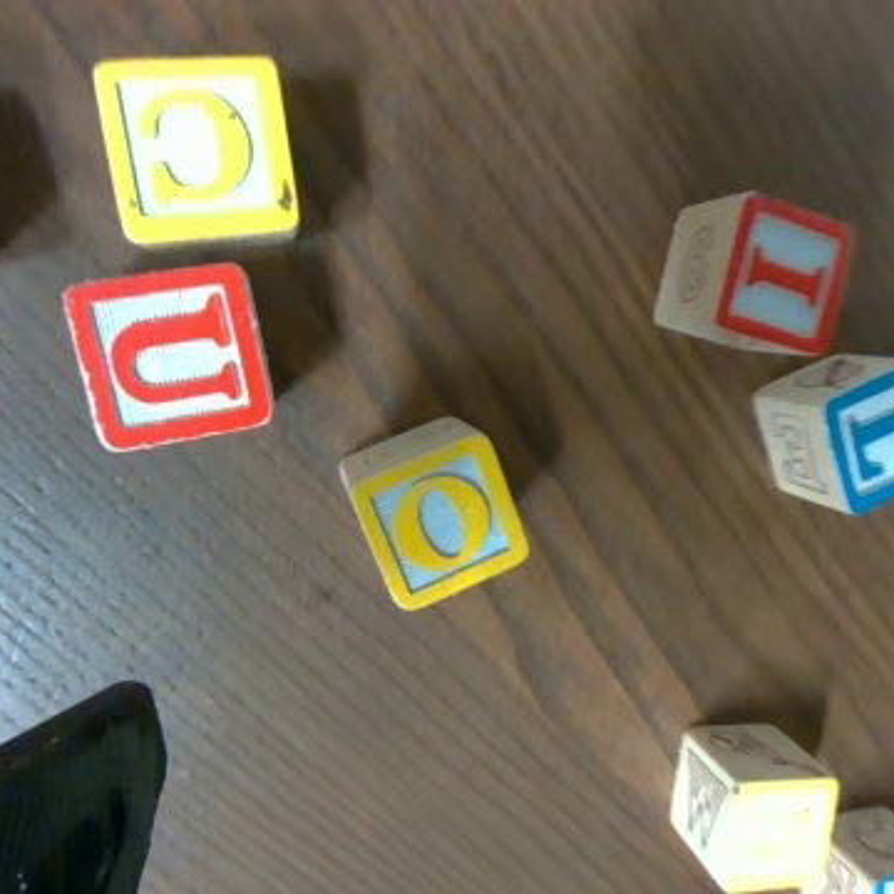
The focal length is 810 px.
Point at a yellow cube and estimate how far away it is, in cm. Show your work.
Position in the image: (192, 110)
Edge pixels: (192, 58), (202, 239)
Span in the image = sqrt((202 - 192)^2 + (239 - 58)^2) = 181 px
True span ≈ 3.1 cm
Depth = focal length * true span / span in the image = 810 * 3.1 / 181 = 13.9 cm
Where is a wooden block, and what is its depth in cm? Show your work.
Position in the image: (423, 483)
Edge pixels: (369, 539), (506, 480)
Span in the image = sqrt((506 - 369)^2 + (539 - 480)^2) = 149 px
True span ≈ 3.0 cm
Depth = focal length * true span / span in the image = 810 * 3.0 / 149 = 16.3 cm
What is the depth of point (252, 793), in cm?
19.1
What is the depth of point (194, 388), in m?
0.146
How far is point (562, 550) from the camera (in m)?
0.205
